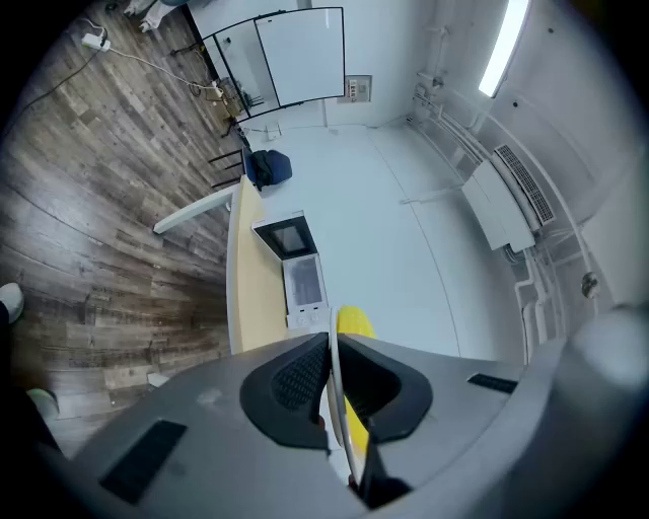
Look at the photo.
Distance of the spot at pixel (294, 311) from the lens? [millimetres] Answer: 781 millimetres
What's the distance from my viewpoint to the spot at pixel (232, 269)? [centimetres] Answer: 46.5 centimetres
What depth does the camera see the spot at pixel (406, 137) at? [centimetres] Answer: 191.7 centimetres
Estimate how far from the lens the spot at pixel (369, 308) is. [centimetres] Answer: 127.1 centimetres
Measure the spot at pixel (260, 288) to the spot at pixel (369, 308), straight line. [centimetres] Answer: 99.5 centimetres
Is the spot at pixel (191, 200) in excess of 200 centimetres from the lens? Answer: no
